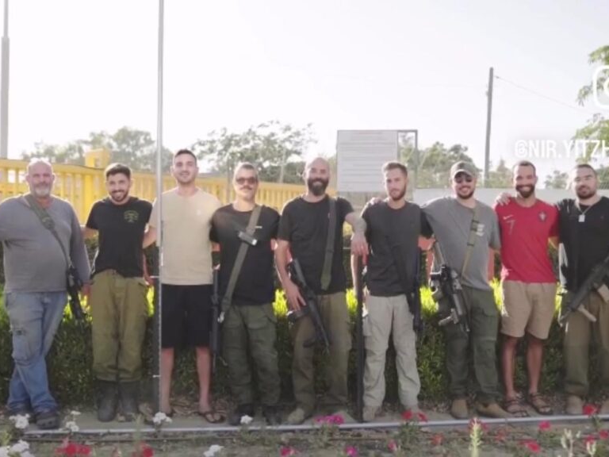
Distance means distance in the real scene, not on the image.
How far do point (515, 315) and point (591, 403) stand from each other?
1023 mm

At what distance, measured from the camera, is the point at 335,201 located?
5292mm

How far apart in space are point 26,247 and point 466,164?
3.25 metres

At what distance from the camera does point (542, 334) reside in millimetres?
5662

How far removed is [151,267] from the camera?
8.59 m

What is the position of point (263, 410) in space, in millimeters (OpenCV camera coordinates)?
(-294, 1307, 5348)

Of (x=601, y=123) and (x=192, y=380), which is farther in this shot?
(x=601, y=123)

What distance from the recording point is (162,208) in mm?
5359

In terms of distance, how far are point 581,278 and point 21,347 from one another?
410 centimetres

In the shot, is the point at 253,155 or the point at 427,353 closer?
the point at 427,353

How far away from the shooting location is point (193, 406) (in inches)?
225

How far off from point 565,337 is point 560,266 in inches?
21.2

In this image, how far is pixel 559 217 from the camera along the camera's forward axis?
5.68m

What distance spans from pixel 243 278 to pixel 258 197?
9.23 m

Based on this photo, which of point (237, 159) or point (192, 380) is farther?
point (237, 159)

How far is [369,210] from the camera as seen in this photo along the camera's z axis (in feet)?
17.6

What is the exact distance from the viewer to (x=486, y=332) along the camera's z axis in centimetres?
547

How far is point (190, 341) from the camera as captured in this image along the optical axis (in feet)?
17.8

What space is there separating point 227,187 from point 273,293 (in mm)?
7725

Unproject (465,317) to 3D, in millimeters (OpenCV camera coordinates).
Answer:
(1160, 645, 5401)

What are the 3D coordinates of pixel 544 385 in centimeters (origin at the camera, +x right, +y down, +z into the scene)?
(190, 124, 594)
